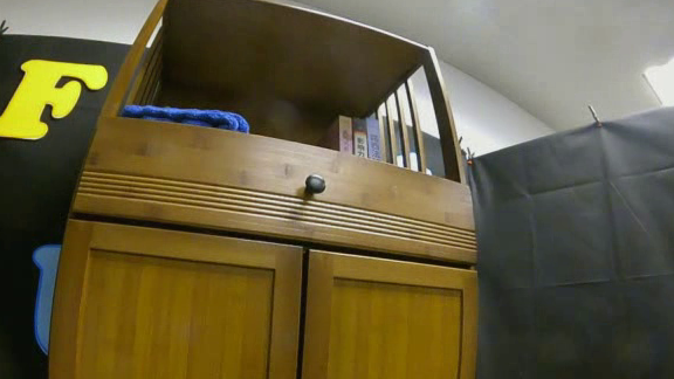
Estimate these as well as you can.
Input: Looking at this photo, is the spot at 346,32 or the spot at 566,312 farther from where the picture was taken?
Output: The spot at 566,312 is further.
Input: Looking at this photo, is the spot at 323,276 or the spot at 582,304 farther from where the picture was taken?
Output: The spot at 582,304 is further.
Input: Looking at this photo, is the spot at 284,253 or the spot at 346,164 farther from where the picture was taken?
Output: The spot at 346,164 is further.
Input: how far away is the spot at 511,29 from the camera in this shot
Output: 2101 millimeters, roughly.
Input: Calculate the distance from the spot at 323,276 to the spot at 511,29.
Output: Estimated: 2483 millimeters.
